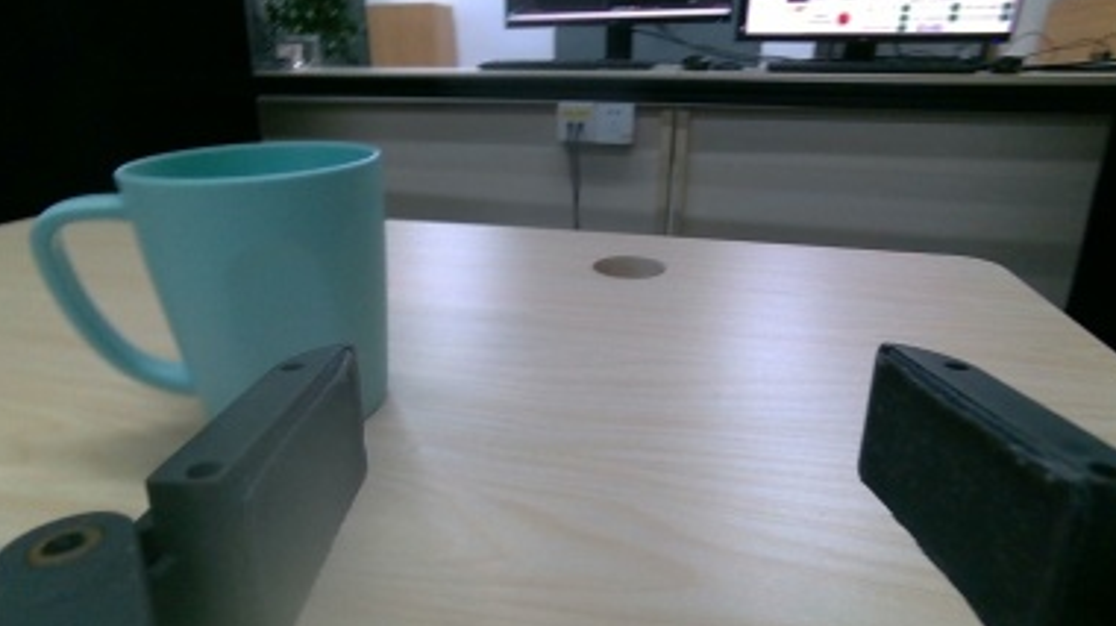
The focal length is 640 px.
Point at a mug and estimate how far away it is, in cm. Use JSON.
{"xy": [254, 216], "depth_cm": 19.7}
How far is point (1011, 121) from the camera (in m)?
1.112
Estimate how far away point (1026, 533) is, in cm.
6.7
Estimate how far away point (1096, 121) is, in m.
1.070
